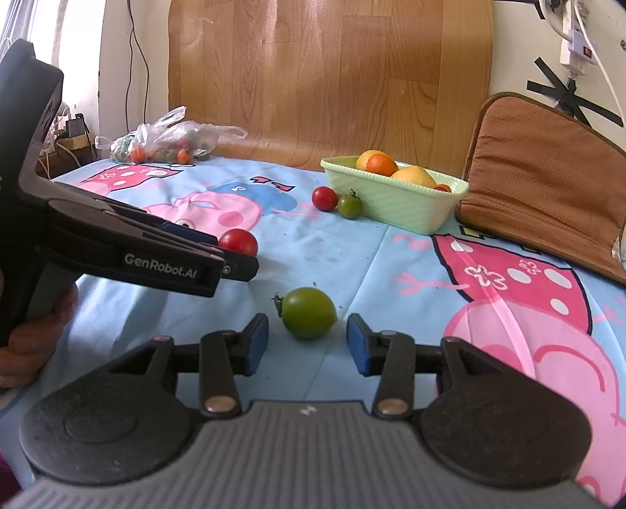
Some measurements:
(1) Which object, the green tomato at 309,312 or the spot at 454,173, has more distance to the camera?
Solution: It's the spot at 454,173.
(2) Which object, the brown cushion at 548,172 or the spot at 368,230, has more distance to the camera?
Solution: It's the brown cushion at 548,172.
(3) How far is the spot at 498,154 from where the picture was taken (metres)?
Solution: That's 0.395 metres.
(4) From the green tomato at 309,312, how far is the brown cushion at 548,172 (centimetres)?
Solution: roughly 49.3 centimetres
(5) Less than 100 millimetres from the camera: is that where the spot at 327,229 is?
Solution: no
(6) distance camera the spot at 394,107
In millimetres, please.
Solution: 456 millimetres from the camera.
